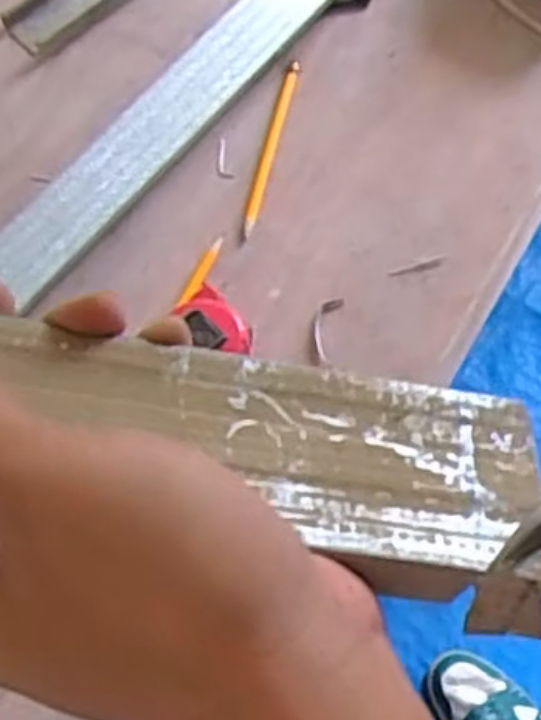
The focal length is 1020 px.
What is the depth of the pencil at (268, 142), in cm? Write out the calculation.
Edge pixels: (296, 60), (241, 243)
Real size across the view ≈ 15.0 cm
Apparent size = √((296 - 241)² + (243 - 60)²) = 191 px
Depth = focal length · real size / apparent size = 1020 · 15.0 / 191 = 80.1 cm
